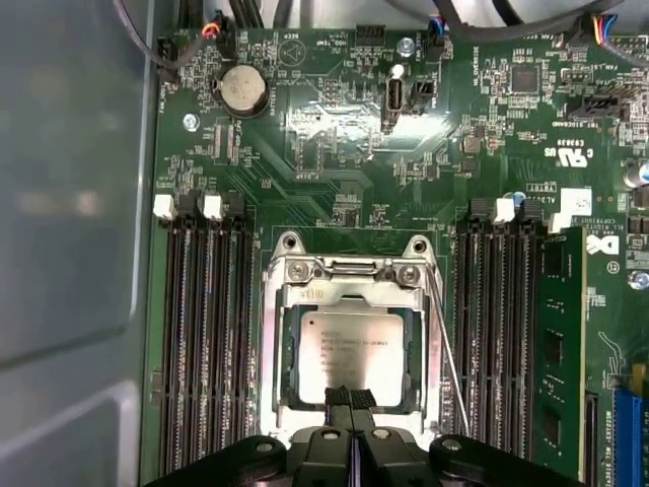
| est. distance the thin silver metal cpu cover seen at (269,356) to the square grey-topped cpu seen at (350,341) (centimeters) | 4 |
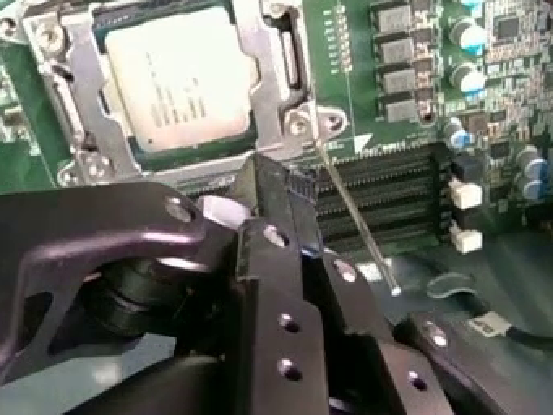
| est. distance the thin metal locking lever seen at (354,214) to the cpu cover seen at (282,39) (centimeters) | 7 |
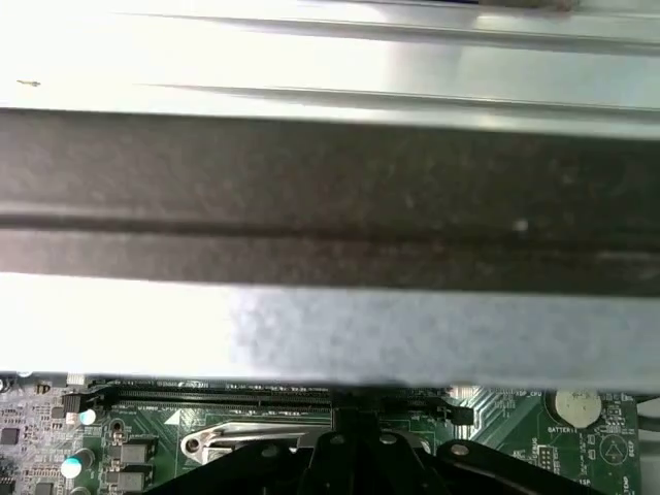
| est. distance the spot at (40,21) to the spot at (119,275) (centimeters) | 23 |
